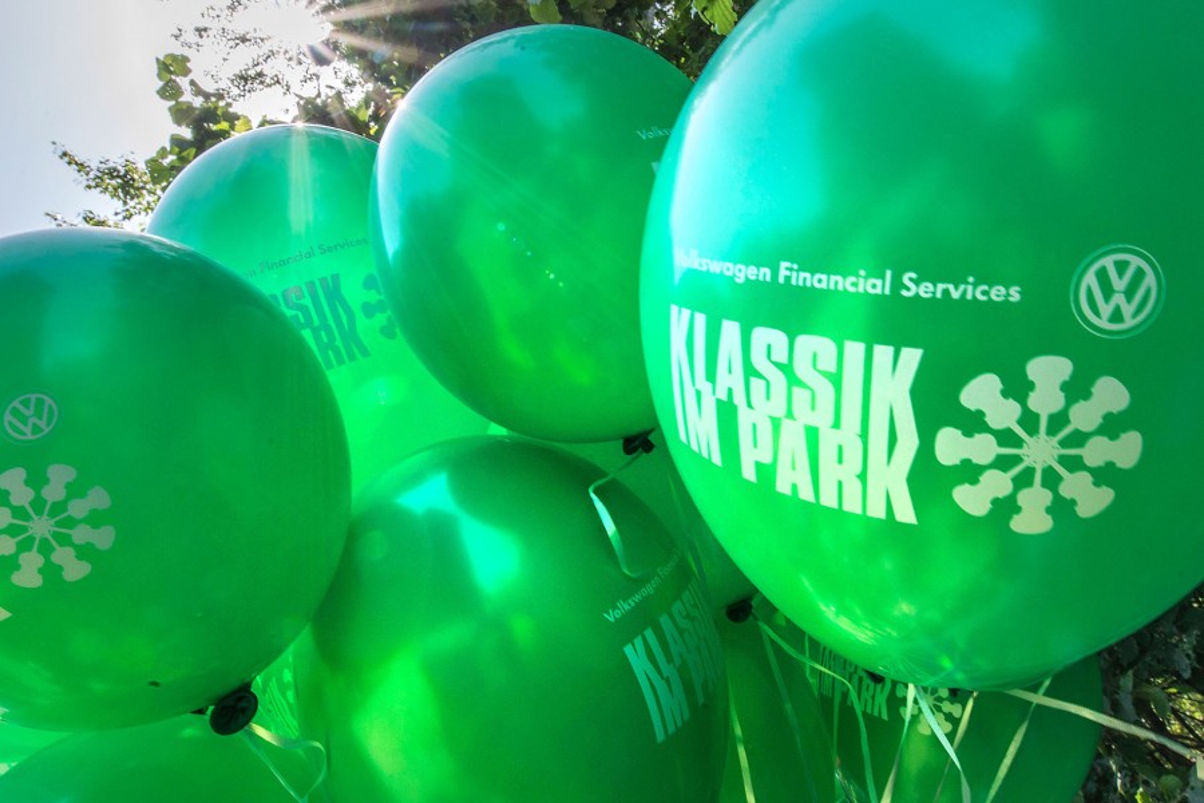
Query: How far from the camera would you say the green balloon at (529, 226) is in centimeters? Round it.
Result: Roughly 72 cm.
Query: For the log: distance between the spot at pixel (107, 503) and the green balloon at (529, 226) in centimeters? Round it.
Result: Roughly 31 cm.
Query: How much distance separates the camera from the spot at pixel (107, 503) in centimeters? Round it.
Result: Around 59 cm.
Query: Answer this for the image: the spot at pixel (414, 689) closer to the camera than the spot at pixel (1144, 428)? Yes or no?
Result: No
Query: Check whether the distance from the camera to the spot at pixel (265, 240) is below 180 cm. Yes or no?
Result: Yes
